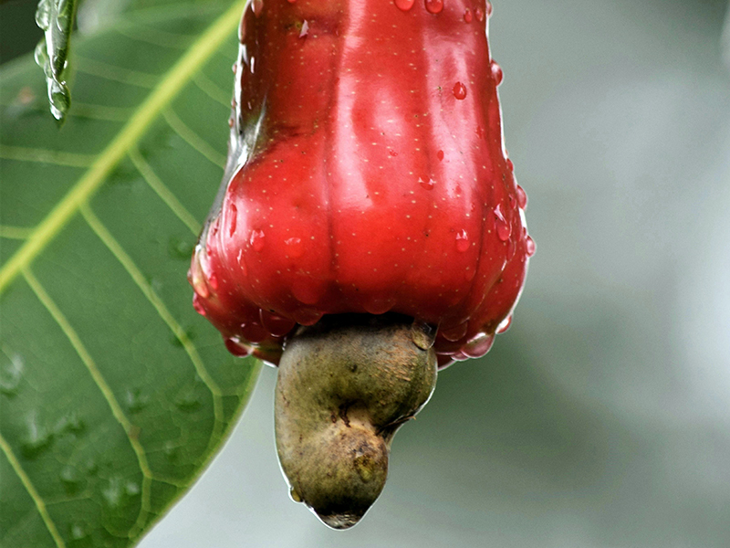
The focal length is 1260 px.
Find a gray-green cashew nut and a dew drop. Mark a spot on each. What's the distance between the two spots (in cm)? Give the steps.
Gray-green cashew nut: at (348, 407), depth ≈ 17.5 cm
Dew drop: at (198, 273), depth ≈ 19.1 cm
Offset across the image ≈ 2.9 cm
Depth offset = 19.1 - 17.5 = 1.6 cm
Total distance = sqrt(offset across the image^2 + depth offset^2) = sqrt(2.9^2 + 1.6^2) = 3.3 cm
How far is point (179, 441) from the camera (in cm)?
24.3
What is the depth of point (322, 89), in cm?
17.6
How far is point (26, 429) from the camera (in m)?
0.239
